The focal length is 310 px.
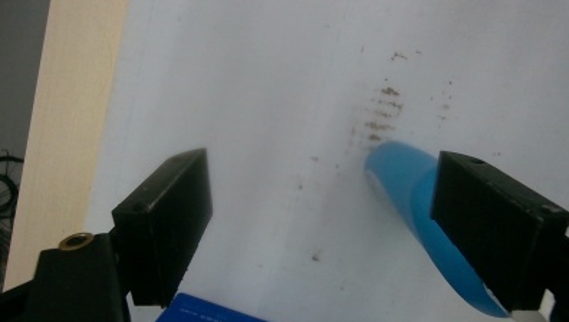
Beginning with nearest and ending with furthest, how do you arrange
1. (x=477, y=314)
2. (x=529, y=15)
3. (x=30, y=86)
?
(x=529, y=15)
(x=477, y=314)
(x=30, y=86)

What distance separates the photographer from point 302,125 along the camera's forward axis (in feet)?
0.99

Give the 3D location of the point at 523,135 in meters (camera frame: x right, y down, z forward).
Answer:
(0.225, -0.024, 0.286)

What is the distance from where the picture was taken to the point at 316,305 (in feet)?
1.07

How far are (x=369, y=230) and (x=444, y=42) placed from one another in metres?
0.19

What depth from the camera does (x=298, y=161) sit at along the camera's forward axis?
307mm

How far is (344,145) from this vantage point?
0.30m

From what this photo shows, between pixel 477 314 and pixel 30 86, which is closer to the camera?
pixel 477 314

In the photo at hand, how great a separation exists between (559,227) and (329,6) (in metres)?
0.27

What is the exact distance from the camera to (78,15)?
0.32 meters

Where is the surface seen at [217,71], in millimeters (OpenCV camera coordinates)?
(-64, -87, 302)

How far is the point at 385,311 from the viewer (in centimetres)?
32.2

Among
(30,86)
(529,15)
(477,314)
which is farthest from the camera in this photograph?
(30,86)

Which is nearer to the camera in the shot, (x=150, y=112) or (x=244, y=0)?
(x=244, y=0)

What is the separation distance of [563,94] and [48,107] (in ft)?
1.69

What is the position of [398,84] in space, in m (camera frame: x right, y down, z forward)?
(0.107, -0.072, 0.290)

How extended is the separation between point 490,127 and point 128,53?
35.5 cm

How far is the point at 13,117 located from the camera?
1025 millimetres

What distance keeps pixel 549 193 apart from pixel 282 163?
25.8 centimetres

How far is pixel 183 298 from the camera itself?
1.079 ft

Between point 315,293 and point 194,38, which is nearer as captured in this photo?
point 194,38

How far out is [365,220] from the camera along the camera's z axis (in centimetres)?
31.0

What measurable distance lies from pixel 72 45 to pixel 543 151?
48.0 centimetres
